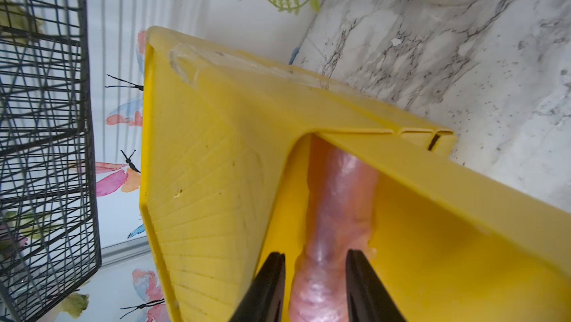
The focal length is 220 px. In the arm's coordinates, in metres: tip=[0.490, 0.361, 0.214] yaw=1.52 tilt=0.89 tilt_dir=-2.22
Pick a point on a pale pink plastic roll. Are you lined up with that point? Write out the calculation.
Pale pink plastic roll: at (343, 180)
Spot straight below the gripper: (323, 258)
Offset right in the image ≈ 0.008 m
Offset up in the image ≈ 0.034 m
Image right, in the arm's axes = (cos(yaw), sin(yaw)) = (cos(1.52), sin(1.52)) = (0.051, 0.999)
Image up, in the arm's axes = (-sin(yaw), cos(yaw)) = (-0.999, 0.051)
Move = offset right × image right + offset up × image up = 0.008 × (0.051, 0.999) + 0.034 × (-0.999, 0.051) = (-0.034, 0.010) m
Goal = tip + move = (0.490, 0.361) + (-0.034, 0.010) = (0.456, 0.371) m
Length of the move = √((-0.034)² + 0.010²) = 0.035 m
Lined up (within 0.02 m)? 0.035 ≥ 0.02, so no
